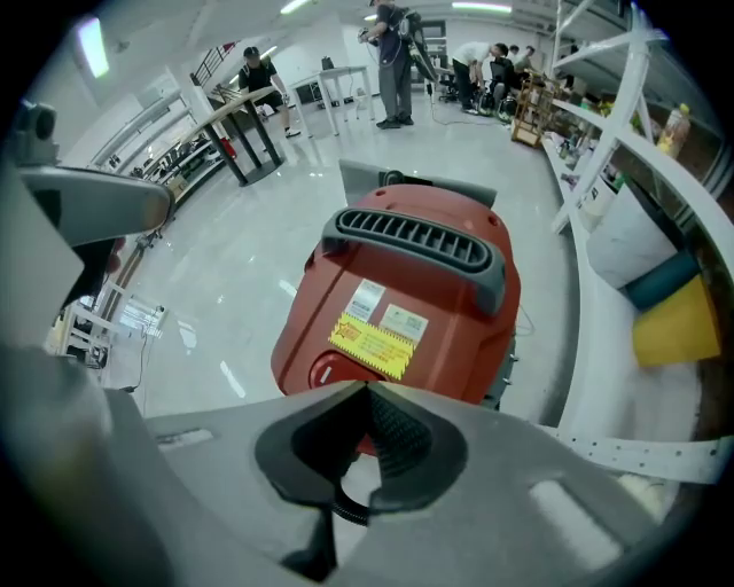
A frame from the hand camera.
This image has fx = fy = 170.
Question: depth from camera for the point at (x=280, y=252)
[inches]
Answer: around 30.7 inches

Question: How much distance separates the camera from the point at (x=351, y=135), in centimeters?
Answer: around 145.4 centimeters

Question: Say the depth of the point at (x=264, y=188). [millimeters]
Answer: around 1189 millimeters

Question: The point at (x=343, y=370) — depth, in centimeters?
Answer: around 11.7 centimeters

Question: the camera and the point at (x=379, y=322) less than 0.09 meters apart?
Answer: no

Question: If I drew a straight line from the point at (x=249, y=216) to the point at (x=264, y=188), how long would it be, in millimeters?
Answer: around 376 millimeters

